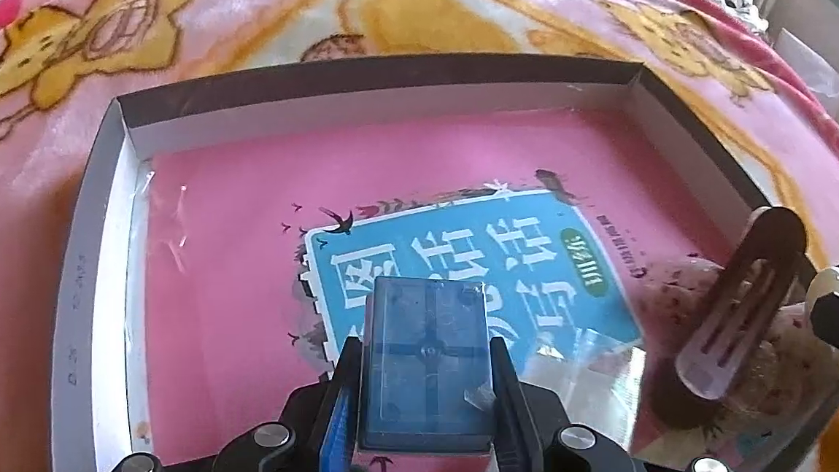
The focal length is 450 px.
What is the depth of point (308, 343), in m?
0.148
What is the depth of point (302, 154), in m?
0.201
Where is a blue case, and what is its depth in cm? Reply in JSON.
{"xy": [427, 364], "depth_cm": 10.0}
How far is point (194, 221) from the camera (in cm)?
17.1
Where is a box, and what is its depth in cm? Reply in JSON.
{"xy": [87, 291], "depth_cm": 11.8}
